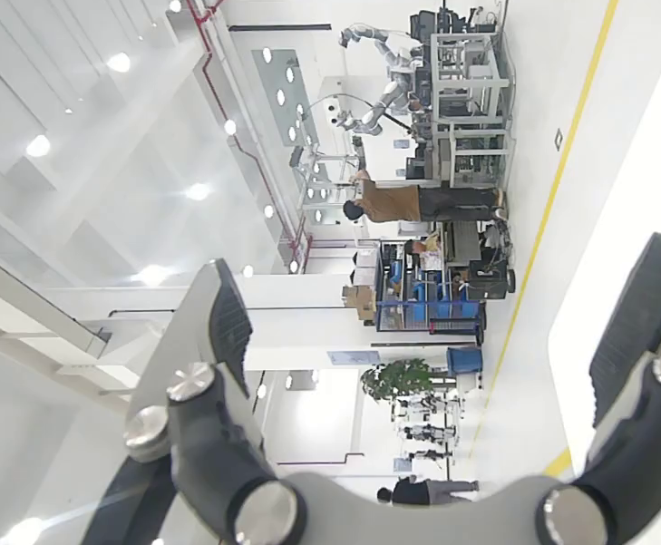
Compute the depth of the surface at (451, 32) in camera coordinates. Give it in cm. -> 434.1
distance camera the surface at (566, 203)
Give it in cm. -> 233.1
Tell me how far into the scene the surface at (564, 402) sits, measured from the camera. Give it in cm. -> 71.4
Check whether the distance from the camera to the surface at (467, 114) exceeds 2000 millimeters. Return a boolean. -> true
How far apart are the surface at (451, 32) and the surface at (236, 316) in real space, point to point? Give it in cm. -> 531.0
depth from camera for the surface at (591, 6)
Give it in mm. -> 1824
